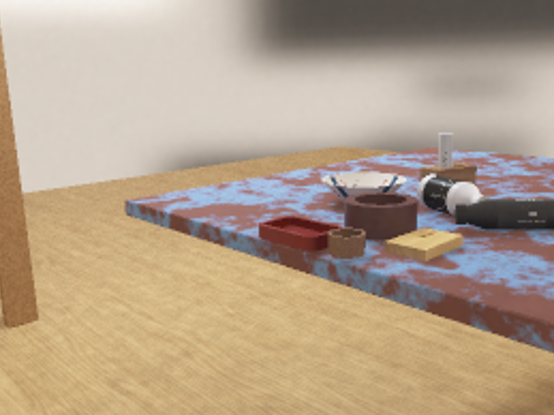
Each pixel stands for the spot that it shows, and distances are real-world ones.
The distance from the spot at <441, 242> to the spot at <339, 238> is 13.3 cm.
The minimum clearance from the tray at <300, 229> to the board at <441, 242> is 7.0 cm.
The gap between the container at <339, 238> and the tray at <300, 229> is 1.2 cm.
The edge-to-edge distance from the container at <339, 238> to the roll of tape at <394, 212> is 4.3 cm.
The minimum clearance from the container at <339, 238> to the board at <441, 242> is 2.6 cm.
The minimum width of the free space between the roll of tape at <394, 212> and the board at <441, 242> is 1.4 cm.
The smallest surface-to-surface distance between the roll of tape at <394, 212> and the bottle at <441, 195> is 7.5 cm.
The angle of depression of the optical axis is 13 deg.
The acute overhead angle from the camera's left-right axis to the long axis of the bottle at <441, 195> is 67 deg.
